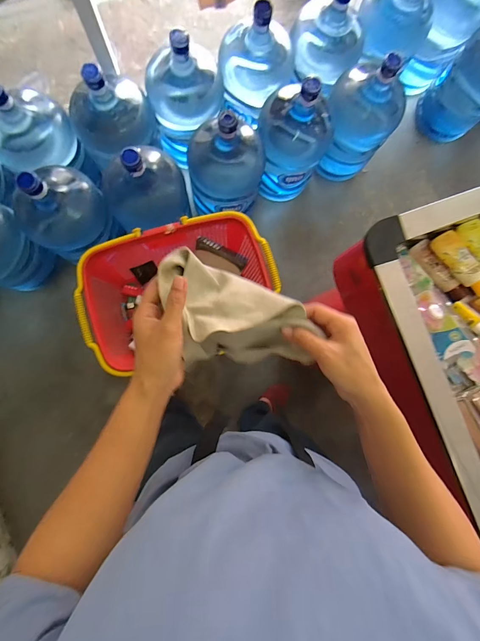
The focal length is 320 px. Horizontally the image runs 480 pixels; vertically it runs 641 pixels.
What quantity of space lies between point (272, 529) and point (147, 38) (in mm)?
1920

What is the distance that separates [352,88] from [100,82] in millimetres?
817

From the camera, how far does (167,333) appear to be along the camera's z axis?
1.108ft

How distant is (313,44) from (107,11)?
1086mm

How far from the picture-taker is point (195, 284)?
0.39m

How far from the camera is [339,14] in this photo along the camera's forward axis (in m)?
1.07

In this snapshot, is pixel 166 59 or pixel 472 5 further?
pixel 472 5

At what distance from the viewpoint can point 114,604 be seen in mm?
188

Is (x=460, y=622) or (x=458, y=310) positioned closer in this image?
(x=460, y=622)

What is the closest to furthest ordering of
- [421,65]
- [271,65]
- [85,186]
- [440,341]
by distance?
1. [440,341]
2. [85,186]
3. [271,65]
4. [421,65]

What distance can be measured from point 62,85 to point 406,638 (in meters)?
1.99

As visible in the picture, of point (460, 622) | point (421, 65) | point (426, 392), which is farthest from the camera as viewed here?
point (421, 65)

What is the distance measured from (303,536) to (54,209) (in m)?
1.06

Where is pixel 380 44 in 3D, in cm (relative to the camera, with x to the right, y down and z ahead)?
(56.9, -112.0, 131.1)

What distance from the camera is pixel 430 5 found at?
1.17 meters

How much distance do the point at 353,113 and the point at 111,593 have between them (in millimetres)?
1437

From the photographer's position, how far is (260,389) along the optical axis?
1.40 meters

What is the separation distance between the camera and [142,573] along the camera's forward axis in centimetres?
20.6

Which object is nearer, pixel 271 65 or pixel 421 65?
pixel 271 65

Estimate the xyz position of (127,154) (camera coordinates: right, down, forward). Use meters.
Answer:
(-0.318, -0.471, 0.917)

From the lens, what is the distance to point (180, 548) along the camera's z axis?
0.22 m

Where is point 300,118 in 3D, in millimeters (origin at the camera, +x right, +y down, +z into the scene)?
(197, -659, 1056)

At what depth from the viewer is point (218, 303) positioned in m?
0.38
